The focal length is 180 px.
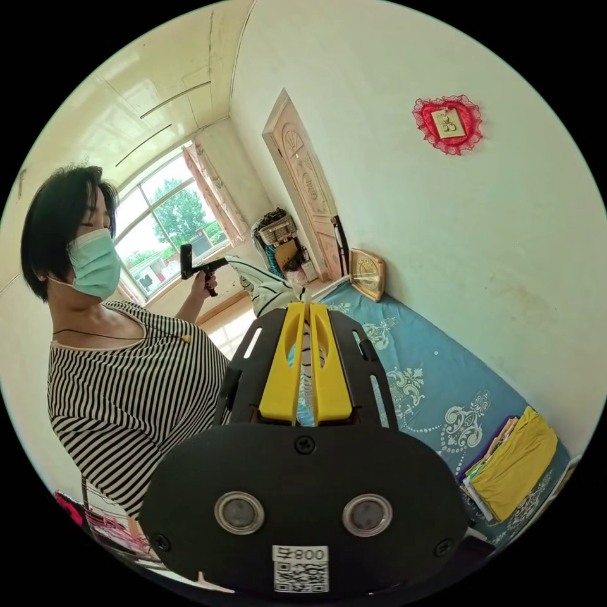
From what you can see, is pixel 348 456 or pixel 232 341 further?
pixel 232 341

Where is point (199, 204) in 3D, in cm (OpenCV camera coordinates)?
(-197.2, -191.7, 256.2)

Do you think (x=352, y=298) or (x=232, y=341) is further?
(x=232, y=341)

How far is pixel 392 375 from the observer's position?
910 mm

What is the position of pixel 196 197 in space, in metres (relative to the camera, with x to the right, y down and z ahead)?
(-2.016, -2.030, 2.473)

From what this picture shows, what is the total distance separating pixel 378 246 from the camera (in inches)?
47.10

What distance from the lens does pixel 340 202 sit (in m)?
1.294

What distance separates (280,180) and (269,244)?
3.174 feet

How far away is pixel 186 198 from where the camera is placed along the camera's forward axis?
240.9cm

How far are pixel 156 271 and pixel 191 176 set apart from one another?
2.017m

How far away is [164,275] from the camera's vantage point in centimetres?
296.5

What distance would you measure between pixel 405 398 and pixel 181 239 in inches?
156.88

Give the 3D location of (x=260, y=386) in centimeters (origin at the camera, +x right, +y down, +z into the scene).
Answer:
(-1.9, 3.1, 6.7)

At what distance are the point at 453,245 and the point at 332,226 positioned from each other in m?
1.355

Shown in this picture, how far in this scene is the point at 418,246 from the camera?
85.9 centimetres

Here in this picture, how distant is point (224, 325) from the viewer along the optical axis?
3.243 meters

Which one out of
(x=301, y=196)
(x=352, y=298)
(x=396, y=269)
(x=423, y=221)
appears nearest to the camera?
(x=423, y=221)

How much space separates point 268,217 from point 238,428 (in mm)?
2877

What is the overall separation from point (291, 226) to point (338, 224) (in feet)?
4.087

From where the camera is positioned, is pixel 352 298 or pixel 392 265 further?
pixel 352 298

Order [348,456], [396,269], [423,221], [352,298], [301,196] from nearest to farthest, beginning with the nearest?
[348,456]
[423,221]
[396,269]
[352,298]
[301,196]

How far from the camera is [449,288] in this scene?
78.7cm

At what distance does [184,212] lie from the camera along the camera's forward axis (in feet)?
8.275
